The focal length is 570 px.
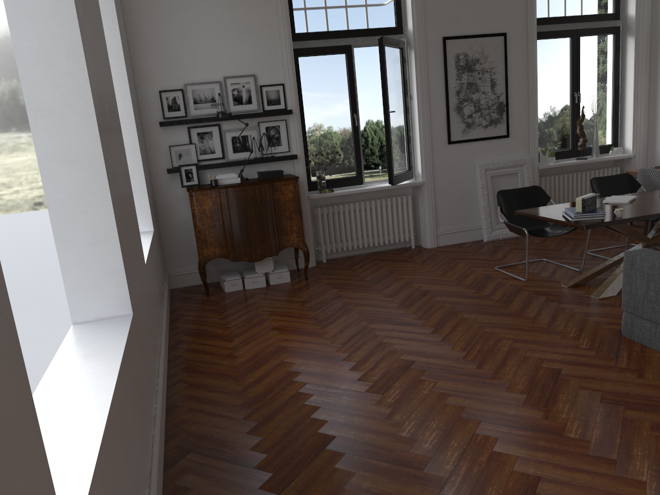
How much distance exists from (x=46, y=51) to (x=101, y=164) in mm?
555

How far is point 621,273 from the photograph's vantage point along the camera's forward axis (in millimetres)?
5228

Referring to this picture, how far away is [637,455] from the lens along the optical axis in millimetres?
2837

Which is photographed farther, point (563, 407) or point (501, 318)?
point (501, 318)

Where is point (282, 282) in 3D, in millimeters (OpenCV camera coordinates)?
(-552, 264, 6663)

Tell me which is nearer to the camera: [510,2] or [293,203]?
[293,203]

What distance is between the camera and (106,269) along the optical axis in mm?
2912

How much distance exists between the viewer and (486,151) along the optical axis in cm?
761

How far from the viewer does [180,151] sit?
657 centimetres

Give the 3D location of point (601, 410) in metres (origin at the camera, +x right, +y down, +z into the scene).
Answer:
(1.55, 0.86, 3.27)

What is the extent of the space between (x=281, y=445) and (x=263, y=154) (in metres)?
4.30

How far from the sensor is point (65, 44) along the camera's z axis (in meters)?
2.66

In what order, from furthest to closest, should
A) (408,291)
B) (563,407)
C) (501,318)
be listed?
(408,291) → (501,318) → (563,407)

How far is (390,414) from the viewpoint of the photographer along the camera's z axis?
347cm

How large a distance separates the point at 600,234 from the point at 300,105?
4224 mm

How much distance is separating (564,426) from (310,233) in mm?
4505

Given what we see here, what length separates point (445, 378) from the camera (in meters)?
3.87

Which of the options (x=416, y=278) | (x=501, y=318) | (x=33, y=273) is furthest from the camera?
(x=33, y=273)

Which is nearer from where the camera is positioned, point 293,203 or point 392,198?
point 293,203

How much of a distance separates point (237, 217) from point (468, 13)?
3.91 meters

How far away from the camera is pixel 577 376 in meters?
3.71

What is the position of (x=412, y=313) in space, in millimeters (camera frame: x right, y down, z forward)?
(754, 488, 5200)

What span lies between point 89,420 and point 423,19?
6501 millimetres
